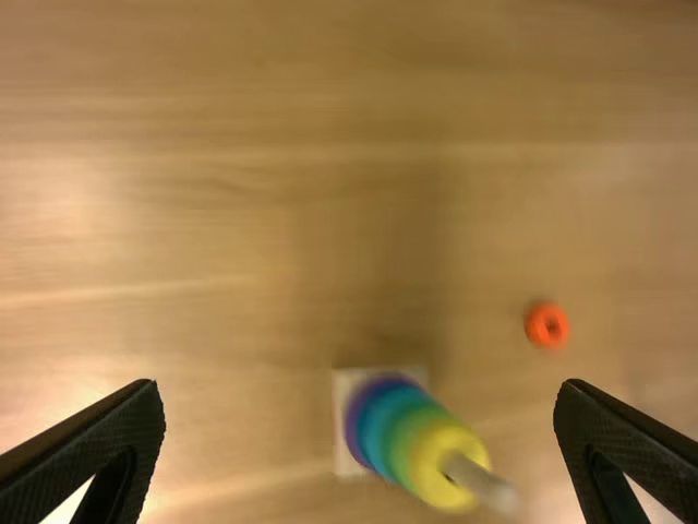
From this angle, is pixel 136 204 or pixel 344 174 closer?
pixel 136 204

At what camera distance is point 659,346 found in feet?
1.551

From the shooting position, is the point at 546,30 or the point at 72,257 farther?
the point at 546,30

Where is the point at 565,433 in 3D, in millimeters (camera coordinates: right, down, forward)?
(39, 32, 77)

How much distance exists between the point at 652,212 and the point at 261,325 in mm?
468

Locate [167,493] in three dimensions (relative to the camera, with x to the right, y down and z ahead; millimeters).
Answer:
(-141, 178, 321)

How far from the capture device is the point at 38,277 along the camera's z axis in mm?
319

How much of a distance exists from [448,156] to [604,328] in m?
0.250

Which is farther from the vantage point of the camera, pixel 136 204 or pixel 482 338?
pixel 482 338

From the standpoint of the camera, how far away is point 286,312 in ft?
1.201

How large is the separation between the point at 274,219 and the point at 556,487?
0.373m

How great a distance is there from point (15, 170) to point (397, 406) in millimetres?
337

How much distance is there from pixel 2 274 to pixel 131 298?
0.295 ft

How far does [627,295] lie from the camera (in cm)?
47.1

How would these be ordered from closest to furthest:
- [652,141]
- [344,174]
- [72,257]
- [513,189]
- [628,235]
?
[72,257], [344,174], [513,189], [628,235], [652,141]

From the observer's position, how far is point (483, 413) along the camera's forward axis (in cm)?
40.2

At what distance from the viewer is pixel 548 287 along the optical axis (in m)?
0.443

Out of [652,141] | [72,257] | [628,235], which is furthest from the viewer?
[652,141]

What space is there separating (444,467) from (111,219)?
0.993 feet

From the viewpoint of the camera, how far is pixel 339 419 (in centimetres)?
36.1

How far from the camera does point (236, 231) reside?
0.364 m

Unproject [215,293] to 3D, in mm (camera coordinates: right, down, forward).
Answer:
(-113, 28, 352)

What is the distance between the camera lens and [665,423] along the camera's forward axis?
460 millimetres
